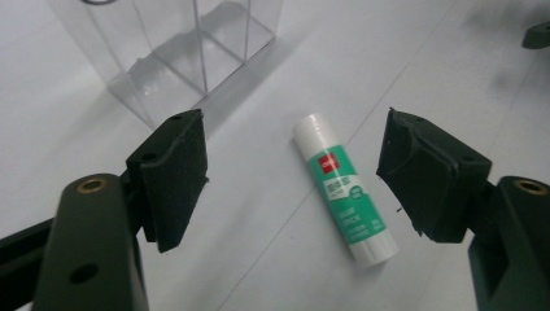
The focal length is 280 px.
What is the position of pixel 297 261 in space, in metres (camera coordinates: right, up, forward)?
(0.014, -0.064, 0.172)

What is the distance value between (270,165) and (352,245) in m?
0.073

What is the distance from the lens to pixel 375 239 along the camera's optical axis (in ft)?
0.517

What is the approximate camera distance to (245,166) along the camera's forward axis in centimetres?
19.1

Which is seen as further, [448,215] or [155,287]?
[155,287]

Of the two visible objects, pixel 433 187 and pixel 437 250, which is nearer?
pixel 433 187

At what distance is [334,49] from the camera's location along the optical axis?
0.785 feet

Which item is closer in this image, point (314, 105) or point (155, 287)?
point (155, 287)

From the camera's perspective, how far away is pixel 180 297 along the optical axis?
15.6 cm

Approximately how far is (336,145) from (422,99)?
10.9 centimetres

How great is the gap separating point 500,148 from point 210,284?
241mm

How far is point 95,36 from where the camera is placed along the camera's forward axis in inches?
4.72

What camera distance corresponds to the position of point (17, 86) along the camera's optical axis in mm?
190

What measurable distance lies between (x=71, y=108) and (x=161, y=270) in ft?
0.409

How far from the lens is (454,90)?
0.242 metres

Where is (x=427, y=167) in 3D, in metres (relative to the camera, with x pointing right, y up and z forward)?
(0.047, -0.004, 0.087)

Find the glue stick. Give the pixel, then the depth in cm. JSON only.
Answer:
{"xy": [345, 189], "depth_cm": 16.6}

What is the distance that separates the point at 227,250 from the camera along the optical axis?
169mm
